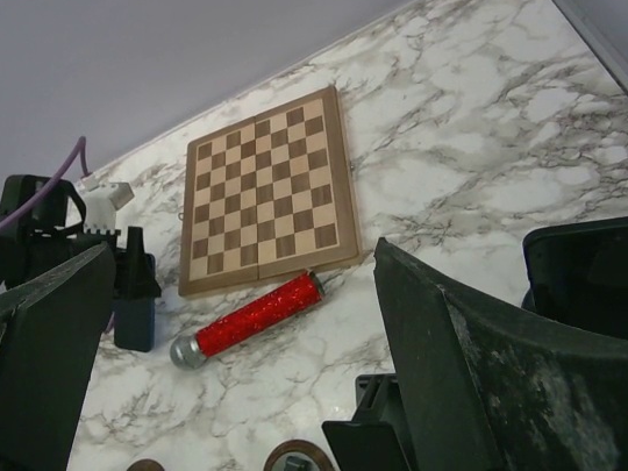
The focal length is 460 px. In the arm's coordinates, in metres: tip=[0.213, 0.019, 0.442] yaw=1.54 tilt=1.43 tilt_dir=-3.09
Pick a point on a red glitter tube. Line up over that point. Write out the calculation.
Red glitter tube: at (300, 293)
Going straight down, the gripper lands at: (466, 397)
Error right in the image ≈ -0.165 m
Error up in the image ≈ 0.130 m
Image right, in the arm's axes = (cos(yaw), sin(yaw)) = (cos(1.54), sin(1.54)) = (0.031, 1.000)
Image up, in the arm's axes = (-sin(yaw), cos(yaw)) = (-1.000, 0.031)
Move = error right * image right + error up * image up = -0.165 * (0.031, 1.000) + 0.130 * (-1.000, 0.031) = (-0.135, -0.161) m
New position = tip + move = (0.213, 0.019) + (-0.135, -0.161) = (0.078, -0.142) m
Distance to move = sqrt((-0.135)^2 + (-0.161)^2) = 0.210 m
Already lined up (within 0.02 m)? 0.210 >= 0.02, so no
